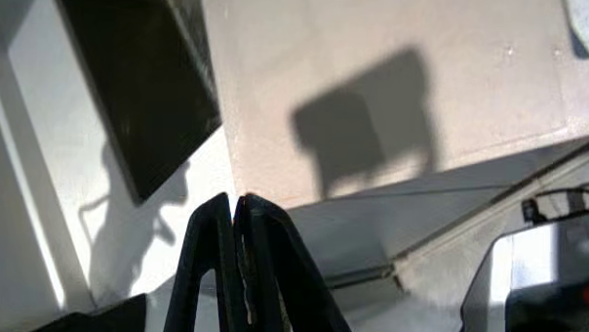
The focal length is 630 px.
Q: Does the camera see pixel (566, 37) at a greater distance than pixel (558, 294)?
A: nope
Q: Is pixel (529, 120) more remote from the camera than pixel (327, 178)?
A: nope
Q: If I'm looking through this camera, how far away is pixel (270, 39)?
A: Roughly 66.2 cm.
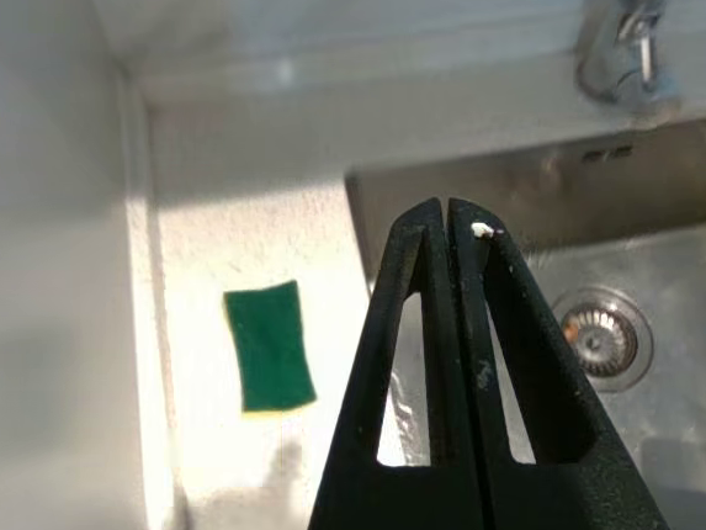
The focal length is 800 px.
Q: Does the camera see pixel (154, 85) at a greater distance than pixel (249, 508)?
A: yep
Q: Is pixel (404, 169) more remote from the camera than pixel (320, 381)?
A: yep
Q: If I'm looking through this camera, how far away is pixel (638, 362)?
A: Roughly 79.3 cm.
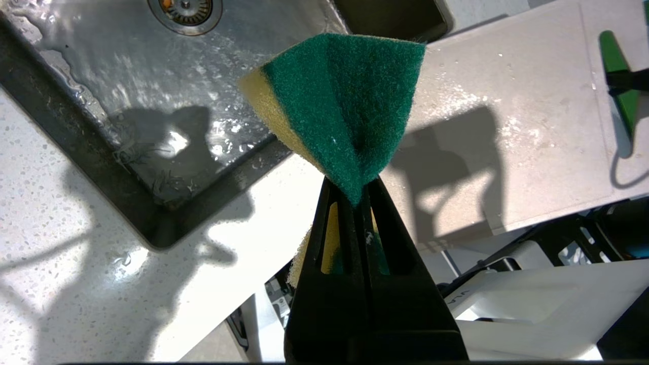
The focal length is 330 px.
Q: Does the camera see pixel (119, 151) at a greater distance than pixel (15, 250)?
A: yep
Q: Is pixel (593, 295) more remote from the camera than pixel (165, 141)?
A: nope
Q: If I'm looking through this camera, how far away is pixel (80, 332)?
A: Roughly 31.9 cm.
